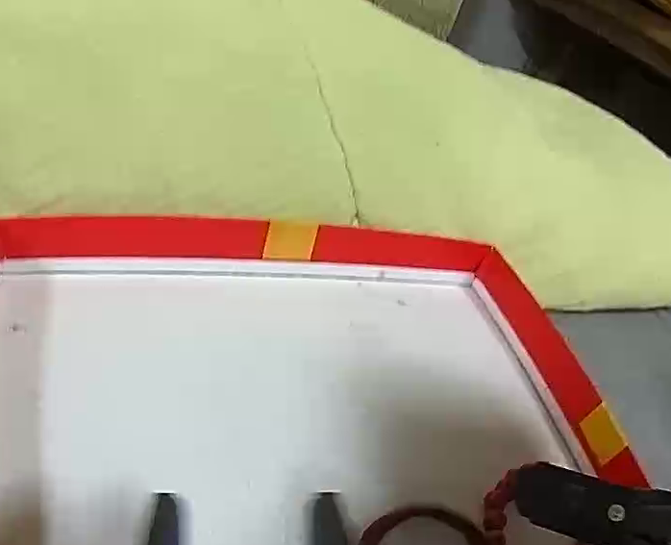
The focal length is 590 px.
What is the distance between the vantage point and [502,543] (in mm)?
201

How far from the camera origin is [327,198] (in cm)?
28.4

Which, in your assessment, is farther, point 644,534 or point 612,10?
point 612,10

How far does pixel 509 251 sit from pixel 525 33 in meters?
0.817

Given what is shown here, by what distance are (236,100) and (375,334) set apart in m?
0.123

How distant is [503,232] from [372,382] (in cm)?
13.5

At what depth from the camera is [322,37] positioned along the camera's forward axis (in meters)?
0.265

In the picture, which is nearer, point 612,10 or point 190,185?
point 190,185

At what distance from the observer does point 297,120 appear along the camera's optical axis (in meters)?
0.263

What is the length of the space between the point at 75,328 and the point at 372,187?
0.511 feet

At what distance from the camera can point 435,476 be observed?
0.733 ft

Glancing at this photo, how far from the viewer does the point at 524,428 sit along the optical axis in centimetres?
26.2

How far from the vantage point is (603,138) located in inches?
16.75

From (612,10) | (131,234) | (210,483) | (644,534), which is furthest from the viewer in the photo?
(612,10)

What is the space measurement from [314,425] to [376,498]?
38 millimetres

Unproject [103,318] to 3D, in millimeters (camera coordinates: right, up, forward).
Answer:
(-95, -18, 228)

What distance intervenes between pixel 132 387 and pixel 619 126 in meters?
0.454

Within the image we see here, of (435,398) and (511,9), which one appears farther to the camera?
(511,9)

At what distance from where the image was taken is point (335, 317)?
0.903 ft

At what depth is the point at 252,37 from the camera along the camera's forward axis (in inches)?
9.64

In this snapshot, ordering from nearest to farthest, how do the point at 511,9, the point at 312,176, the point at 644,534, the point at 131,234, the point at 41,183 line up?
the point at 644,534 → the point at 41,183 → the point at 131,234 → the point at 312,176 → the point at 511,9

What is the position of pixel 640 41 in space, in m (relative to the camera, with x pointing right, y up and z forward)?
(0.403, 0.309, 0.655)

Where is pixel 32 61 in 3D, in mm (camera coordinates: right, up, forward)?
(-115, 88, 201)
